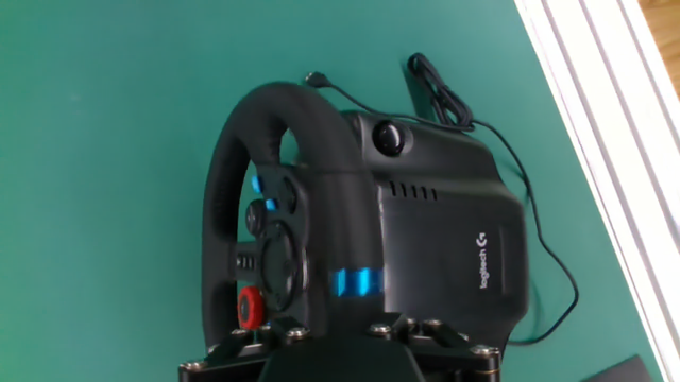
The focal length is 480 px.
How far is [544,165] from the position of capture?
53.2 centimetres

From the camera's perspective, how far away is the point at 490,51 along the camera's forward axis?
0.540 metres

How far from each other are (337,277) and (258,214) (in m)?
0.158

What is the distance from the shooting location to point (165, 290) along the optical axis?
0.532 m

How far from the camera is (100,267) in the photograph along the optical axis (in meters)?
0.536

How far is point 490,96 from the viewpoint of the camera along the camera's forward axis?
1.763ft

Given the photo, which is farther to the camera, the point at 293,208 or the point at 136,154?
the point at 136,154

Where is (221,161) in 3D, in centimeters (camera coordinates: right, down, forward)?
(-10.9, -3.2, 42.6)

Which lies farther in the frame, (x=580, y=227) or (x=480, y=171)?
(x=580, y=227)

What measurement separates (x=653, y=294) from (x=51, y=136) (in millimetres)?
693

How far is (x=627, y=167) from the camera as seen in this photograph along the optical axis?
0.533 metres

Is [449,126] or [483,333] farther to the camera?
[449,126]

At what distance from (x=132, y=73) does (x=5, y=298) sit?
289 millimetres

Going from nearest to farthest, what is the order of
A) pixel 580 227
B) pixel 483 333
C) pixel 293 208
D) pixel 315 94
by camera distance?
pixel 315 94 → pixel 293 208 → pixel 483 333 → pixel 580 227

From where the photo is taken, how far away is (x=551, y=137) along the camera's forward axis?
0.534m

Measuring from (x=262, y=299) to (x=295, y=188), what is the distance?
108mm

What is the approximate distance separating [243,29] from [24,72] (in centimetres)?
25.7

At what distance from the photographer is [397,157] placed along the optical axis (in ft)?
1.337

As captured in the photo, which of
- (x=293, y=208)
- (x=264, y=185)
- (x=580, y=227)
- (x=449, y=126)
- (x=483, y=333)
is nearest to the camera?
(x=293, y=208)

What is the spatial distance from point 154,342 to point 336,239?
14.09 inches

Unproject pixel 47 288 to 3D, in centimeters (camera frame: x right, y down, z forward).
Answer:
(-33.1, 10.1, 53.6)

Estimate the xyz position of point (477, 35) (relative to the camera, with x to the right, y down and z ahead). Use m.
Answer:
(0.150, -0.183, 0.542)

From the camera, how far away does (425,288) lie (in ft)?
1.258
